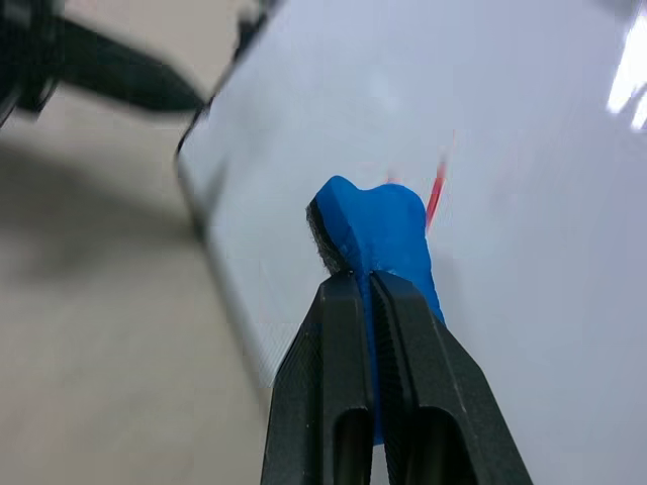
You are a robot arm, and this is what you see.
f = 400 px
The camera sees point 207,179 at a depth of 0.238 meters.
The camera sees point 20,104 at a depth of 0.181 meters.
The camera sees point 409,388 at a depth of 0.063 meters.
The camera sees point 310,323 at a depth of 0.077 meters.
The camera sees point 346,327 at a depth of 0.071 meters.
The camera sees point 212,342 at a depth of 0.193 meters.
